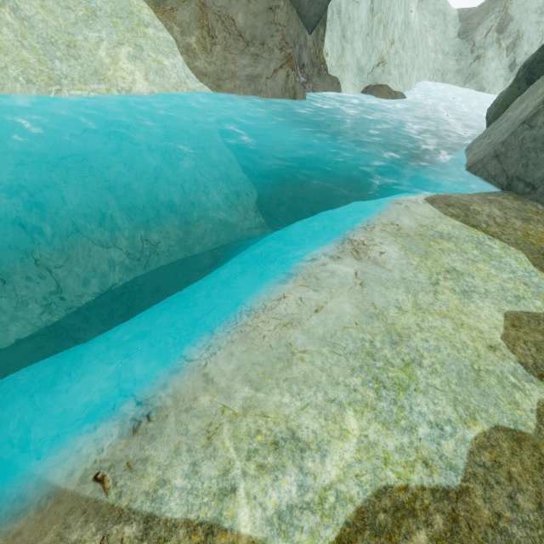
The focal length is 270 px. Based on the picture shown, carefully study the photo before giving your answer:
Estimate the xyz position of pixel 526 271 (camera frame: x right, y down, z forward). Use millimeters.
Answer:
(6939, -12, 7414)

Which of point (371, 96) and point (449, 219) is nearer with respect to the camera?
point (449, 219)

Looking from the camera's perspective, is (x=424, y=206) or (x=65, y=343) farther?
(x=65, y=343)

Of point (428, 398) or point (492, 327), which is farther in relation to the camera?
point (492, 327)

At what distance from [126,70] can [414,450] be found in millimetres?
18277

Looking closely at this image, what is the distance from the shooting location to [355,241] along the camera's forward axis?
7.50 metres

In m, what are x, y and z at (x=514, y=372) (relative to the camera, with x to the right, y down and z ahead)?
(4.51, 1.87, 5.06)

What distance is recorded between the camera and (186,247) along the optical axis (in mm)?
13625

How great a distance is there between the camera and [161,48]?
48.4 ft

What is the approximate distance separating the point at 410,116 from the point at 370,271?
2469 centimetres

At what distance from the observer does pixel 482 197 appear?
10.5m

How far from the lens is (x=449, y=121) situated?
110ft

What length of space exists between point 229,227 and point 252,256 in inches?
285

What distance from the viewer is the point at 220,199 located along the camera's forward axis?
48.5ft

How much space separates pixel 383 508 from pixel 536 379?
4036mm

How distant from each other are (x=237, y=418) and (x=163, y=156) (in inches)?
510

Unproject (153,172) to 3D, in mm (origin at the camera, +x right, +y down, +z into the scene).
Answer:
(-5596, -4713, 12836)

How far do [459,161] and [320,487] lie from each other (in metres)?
17.6

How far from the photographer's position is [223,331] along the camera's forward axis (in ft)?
16.8

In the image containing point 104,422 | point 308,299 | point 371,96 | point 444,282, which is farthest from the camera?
point 371,96

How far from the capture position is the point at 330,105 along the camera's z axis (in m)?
20.0

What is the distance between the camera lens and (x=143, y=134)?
13016 millimetres

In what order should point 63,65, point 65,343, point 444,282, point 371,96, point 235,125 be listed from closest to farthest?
1. point 444,282
2. point 65,343
3. point 63,65
4. point 235,125
5. point 371,96
